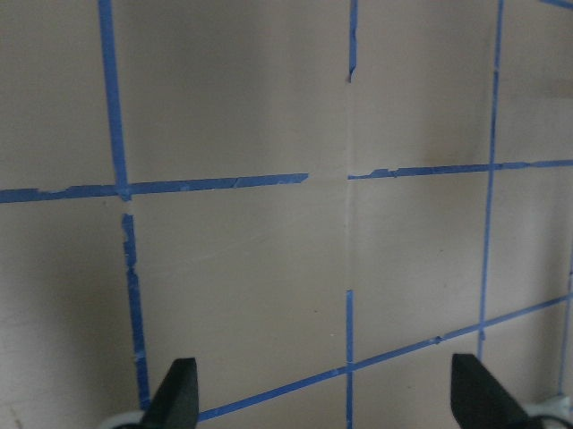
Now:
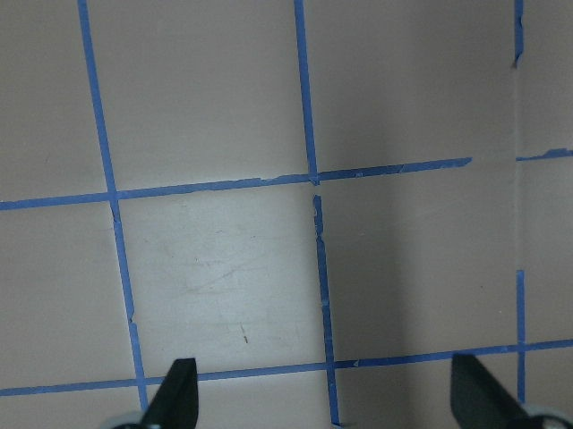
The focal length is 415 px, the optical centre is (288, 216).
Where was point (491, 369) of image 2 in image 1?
[323, 396]
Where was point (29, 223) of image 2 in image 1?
out of view
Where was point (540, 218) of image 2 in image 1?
[367, 237]
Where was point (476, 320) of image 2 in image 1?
[310, 347]
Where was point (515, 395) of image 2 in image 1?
[344, 417]
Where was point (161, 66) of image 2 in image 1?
out of view
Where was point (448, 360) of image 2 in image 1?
[282, 396]
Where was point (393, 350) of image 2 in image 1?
[224, 397]
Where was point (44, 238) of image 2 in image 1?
out of view
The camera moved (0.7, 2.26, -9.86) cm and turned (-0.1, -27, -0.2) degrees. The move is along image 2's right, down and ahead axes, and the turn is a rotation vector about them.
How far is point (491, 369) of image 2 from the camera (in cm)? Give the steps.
Same point in image 1: (323, 396)
Lens distortion: small
With the camera's turn undone = (323, 396) rotated by (0.1, 27, 0.2) degrees = (545, 427)
Disparity in y = 427 - 369 = 58 px
Pixels from centre = 427 - 216 = 211 px
Depth = (focal length * move down - pixels from centre * move ahead) / disparity = (415 * 2.26 - 211 * (-9.86)) / 58 = (937.9 - (-2080.46)) / 58 = 3018.36 / 58 = 52.0 cm
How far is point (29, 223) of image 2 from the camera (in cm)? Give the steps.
Same point in image 1: out of view, so can't triangulate
Estimated depth: about 50.0 cm
